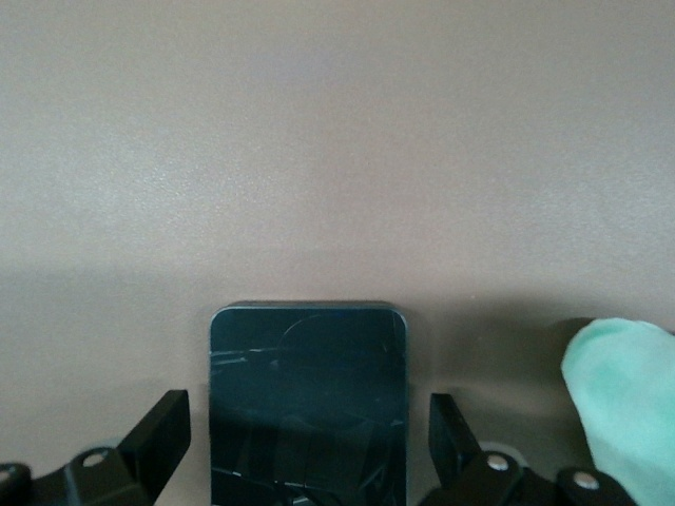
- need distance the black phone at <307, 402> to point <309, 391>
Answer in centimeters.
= 0.4
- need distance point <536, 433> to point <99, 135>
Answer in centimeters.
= 21.3
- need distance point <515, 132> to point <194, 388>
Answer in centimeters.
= 16.4
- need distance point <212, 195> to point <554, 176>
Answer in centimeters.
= 13.6
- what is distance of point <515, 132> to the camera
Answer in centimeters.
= 16.1
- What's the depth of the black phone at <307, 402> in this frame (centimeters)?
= 15.0
